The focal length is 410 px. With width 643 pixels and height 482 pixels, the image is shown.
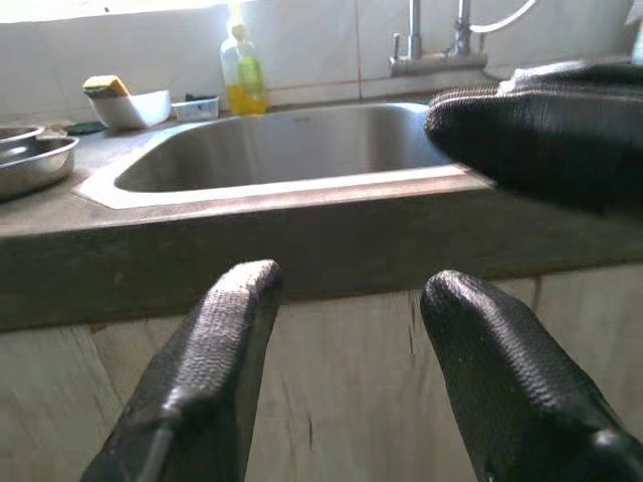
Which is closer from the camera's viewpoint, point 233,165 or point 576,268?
point 576,268

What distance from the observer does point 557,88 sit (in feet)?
0.340

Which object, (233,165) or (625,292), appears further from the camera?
(233,165)

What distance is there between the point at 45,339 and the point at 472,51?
2.293 feet

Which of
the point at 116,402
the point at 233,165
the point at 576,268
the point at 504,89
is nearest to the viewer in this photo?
the point at 504,89

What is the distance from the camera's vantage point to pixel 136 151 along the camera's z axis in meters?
0.527

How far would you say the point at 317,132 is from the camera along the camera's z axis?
0.738 m

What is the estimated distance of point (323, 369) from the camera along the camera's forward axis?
1.218ft

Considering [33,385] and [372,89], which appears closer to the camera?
[33,385]

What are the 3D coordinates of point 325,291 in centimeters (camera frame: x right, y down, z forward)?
(0.0, 4.1, 31.5)

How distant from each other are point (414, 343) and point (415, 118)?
43.2cm

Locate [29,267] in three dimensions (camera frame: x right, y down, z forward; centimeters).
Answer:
(-21.2, 2.1, 29.3)

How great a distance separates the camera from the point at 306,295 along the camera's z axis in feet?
1.049

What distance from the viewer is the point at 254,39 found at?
72.5 cm

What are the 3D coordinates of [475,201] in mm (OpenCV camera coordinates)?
(106, -26, 288)

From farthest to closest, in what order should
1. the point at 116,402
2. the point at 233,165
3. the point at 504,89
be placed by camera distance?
the point at 233,165 > the point at 116,402 > the point at 504,89

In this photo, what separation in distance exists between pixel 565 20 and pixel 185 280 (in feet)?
2.717

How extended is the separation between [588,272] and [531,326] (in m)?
0.318

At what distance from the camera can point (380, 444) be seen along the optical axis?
0.423m

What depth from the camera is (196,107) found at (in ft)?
2.279

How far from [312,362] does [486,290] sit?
0.302 meters

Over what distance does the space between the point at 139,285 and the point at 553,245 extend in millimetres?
314

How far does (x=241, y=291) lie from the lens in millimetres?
79
